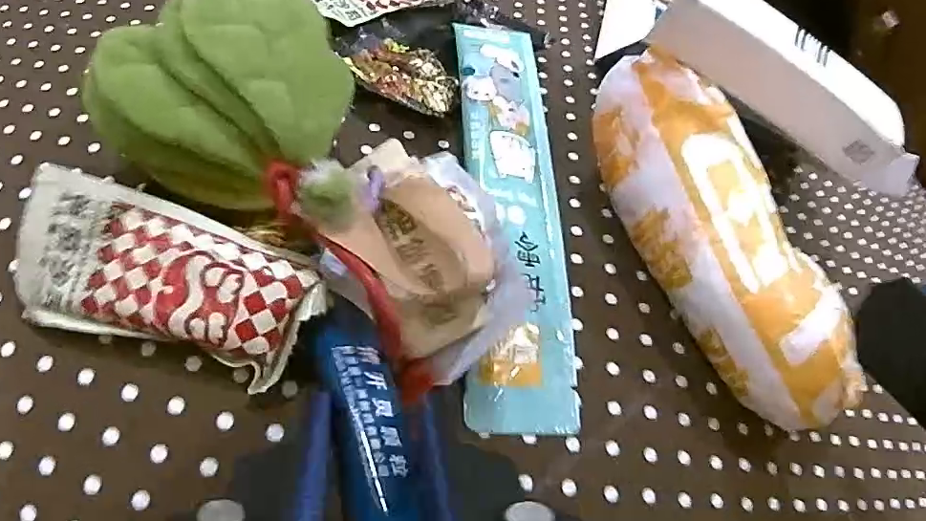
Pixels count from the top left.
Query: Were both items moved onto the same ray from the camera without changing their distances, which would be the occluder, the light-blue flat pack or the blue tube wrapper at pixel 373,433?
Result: the blue tube wrapper
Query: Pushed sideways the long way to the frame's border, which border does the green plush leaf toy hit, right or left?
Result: right
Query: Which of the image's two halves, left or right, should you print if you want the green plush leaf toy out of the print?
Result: right
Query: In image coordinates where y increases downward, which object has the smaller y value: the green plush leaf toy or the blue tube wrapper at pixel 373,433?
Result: the green plush leaf toy
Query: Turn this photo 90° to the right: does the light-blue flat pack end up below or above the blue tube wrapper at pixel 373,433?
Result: below
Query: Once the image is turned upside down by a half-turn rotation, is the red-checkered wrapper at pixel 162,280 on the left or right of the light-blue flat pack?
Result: right
